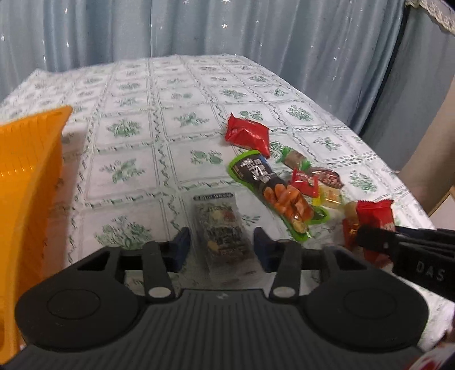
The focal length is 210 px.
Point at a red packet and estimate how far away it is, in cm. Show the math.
Pixel: (247, 134)
Opposite edges: (227, 126), (268, 142)
Apparent size = √((268 - 227)² + (142 - 126)²) = 44 px
Actual size ≈ 5.7 cm
Depth = focal length × actual size / apparent size = 210 × 5.7 / 44 = 27.2 cm
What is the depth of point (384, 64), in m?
0.799
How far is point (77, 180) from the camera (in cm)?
20.4
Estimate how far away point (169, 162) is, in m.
0.241
